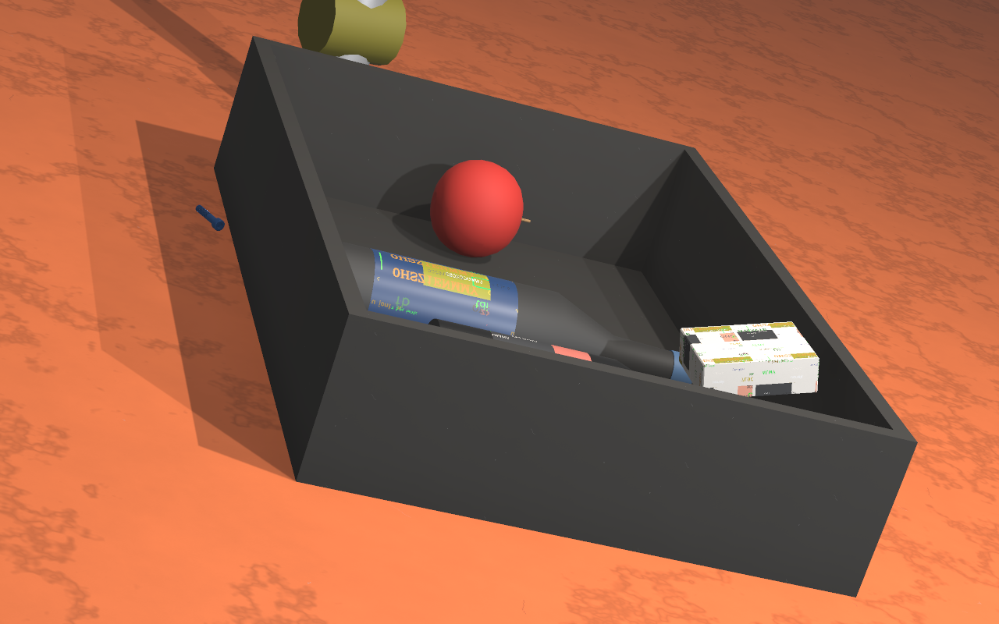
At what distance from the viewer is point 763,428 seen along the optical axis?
1791 mm

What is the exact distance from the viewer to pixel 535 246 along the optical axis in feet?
7.72

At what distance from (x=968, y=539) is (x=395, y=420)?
51.7 cm

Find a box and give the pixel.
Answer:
(749, 359)

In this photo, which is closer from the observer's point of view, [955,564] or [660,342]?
[955,564]

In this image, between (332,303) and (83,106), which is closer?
(332,303)

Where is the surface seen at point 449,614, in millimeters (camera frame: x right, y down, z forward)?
(-30, 182, 1633)

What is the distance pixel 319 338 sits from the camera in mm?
1768

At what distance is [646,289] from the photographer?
233.8 centimetres

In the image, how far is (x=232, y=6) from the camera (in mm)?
2799

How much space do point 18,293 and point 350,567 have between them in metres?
0.38

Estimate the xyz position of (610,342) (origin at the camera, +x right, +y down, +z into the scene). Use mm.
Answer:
(82, 23, 2012)

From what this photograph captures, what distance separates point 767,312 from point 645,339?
0.16 m

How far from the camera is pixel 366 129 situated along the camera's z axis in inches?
89.91

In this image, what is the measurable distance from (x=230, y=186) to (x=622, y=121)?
76.1 centimetres

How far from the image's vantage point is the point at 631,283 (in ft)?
7.68

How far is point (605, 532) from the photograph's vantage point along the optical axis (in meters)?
1.80

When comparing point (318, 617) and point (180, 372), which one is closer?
point (318, 617)
